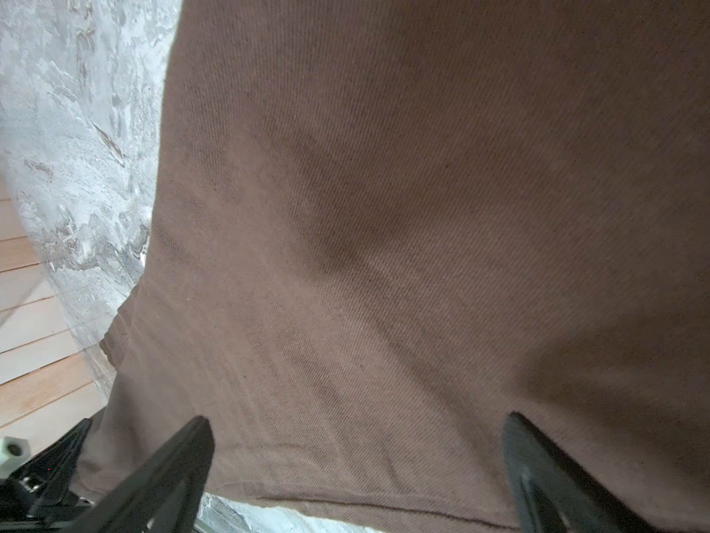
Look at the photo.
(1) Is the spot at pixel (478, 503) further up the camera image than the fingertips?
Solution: No.
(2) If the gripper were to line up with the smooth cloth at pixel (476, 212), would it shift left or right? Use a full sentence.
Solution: The side of the gripper that the smooth cloth at pixel (476, 212) is on is the right.
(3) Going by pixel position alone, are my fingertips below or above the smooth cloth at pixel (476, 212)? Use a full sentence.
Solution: In the image, the fingertips are below the smooth cloth at pixel (476, 212).
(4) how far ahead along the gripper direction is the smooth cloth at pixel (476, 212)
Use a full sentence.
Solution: For the fingertips to be even with the smooth cloth at pixel (476, 212), the arm must advance 0.031 m.
